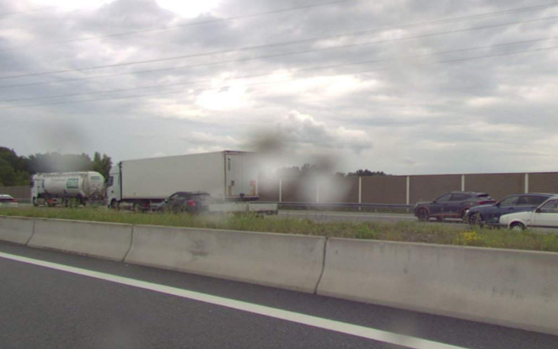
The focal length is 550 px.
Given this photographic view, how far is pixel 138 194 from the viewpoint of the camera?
42.3m

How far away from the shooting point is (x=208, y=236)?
10.3m

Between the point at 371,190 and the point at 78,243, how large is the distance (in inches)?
1348

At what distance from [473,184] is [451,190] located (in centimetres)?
194

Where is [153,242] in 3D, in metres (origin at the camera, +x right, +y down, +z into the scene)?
(-2.53, 1.36, 11.85)

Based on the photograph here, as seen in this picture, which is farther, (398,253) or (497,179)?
(497,179)

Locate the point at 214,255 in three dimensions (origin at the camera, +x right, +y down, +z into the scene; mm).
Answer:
(-1119, 1403, 10084)

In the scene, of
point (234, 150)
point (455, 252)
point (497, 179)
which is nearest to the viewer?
point (455, 252)

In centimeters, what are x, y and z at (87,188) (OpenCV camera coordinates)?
(-1922, 146, 6002)

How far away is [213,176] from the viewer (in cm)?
3489

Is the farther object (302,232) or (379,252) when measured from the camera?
(302,232)

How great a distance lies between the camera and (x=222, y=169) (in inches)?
1340

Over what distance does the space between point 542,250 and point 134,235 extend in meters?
8.96

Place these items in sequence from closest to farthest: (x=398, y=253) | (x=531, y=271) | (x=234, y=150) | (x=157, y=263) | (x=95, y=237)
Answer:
(x=531, y=271) → (x=398, y=253) → (x=157, y=263) → (x=95, y=237) → (x=234, y=150)

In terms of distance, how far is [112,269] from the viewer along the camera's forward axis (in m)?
12.1

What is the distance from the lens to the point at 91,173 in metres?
61.6

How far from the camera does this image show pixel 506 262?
5.79 metres

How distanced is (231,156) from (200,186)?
389 centimetres

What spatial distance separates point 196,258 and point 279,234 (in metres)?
1.77

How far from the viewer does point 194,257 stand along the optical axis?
10579 mm

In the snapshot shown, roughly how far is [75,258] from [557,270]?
11.4m

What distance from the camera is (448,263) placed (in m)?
6.33

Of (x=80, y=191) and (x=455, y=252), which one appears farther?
(x=80, y=191)
